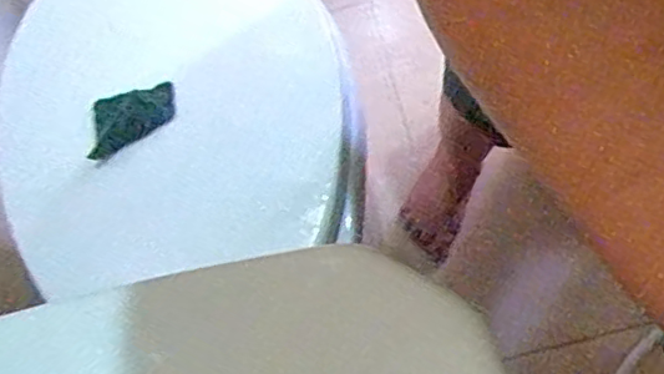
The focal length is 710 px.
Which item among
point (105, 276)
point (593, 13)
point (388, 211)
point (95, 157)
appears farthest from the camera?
point (388, 211)

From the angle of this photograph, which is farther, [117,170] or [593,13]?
[117,170]

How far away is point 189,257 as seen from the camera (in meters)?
0.787

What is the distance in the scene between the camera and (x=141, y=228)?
72.7cm

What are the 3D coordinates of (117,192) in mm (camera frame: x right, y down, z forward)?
(-201, 5, 674)

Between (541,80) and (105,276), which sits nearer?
(541,80)

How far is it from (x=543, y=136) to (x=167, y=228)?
1.729ft

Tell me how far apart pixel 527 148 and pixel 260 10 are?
843mm

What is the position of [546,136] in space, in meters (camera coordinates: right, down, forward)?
(0.089, -0.021, 0.292)

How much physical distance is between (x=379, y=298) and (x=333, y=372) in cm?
3.5

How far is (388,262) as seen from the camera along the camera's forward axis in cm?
29.7

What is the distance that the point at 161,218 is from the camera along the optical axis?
2.401 ft

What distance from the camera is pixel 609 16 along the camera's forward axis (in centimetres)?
27.4

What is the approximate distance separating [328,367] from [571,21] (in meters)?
0.167

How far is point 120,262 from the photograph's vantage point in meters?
0.744

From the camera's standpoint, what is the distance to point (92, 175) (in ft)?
2.117

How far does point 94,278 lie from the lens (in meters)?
0.737

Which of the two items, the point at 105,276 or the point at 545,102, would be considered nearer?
the point at 545,102

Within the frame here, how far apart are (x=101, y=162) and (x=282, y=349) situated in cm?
40.9

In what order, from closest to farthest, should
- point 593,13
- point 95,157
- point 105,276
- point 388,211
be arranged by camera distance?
point 593,13, point 95,157, point 105,276, point 388,211

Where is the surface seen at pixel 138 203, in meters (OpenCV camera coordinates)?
(-0.188, 0.016, 0.699)

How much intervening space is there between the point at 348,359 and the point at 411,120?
805mm

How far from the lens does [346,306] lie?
0.295 meters
